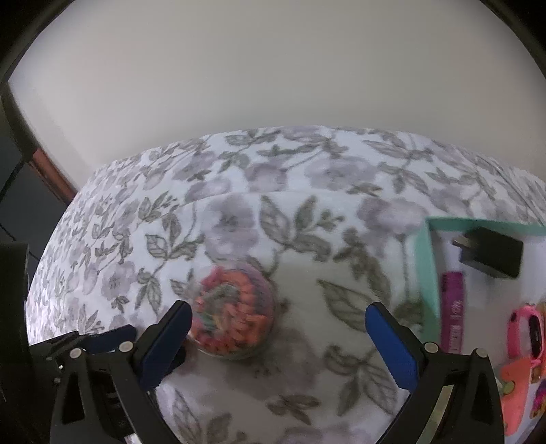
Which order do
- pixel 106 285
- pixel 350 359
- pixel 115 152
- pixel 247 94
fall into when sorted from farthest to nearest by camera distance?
pixel 115 152 → pixel 247 94 → pixel 106 285 → pixel 350 359

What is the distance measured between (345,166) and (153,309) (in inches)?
9.74

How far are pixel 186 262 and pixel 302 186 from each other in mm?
138

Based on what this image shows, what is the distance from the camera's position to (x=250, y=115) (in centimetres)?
29.4

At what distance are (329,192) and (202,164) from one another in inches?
7.54

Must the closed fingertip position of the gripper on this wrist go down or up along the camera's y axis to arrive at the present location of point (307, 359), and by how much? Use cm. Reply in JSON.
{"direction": "down", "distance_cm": 4.3}

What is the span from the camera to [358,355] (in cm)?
11.8

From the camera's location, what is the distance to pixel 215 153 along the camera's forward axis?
0.932ft

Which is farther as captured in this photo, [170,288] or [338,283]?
[170,288]

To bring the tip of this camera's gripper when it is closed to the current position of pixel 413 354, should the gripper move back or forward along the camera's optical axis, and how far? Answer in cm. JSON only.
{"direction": "back", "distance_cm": 7.0}

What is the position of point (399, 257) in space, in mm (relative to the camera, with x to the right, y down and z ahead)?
(97, 13, 146)

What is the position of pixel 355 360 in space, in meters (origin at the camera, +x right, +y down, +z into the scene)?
(0.052, 0.079, 0.117)

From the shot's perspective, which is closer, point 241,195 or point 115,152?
point 241,195

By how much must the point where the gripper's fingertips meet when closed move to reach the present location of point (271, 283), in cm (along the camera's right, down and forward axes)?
(-0.5, -0.3, 3.1)

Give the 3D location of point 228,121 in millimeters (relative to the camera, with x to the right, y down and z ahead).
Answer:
(-84, -206, 314)

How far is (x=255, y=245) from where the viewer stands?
18.2 centimetres

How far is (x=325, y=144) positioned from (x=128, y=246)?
0.286 metres

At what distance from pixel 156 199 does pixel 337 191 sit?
243 mm

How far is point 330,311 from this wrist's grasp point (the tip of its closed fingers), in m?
0.040

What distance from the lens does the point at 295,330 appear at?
0.452ft

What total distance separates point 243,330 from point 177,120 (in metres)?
0.401

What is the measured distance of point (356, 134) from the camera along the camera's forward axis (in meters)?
0.238

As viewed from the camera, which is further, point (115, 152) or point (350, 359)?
point (115, 152)

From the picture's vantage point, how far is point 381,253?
15.2 centimetres

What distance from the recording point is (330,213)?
0.586 ft

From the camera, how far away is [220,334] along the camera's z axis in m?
0.120

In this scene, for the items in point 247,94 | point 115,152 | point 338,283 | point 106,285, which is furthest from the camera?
point 115,152
